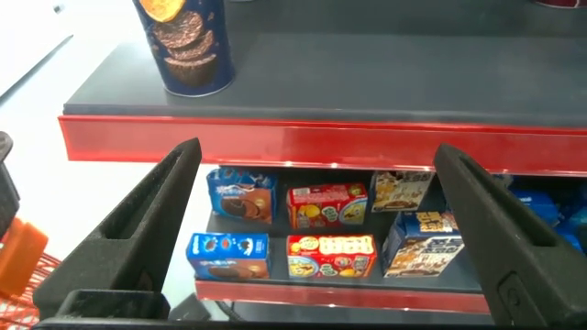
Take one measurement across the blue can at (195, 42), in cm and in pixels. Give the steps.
True size ≈ 5.7 cm
Edge pixels: (152, 50), (226, 38)
Apparent size = sqrt((226 - 152)^2 + (50 - 38)^2) = 75 px
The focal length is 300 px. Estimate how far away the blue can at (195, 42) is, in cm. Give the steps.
Distance from the camera = focal length * true size / apparent size = 300 * 5.7 / 75 = 22.8 cm
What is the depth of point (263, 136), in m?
0.239
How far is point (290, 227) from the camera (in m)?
0.600
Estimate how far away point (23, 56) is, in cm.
175.2
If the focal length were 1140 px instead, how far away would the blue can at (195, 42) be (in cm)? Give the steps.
Distance from the camera = focal length * true size / apparent size = 1140 * 5.7 / 75 = 86.6 cm
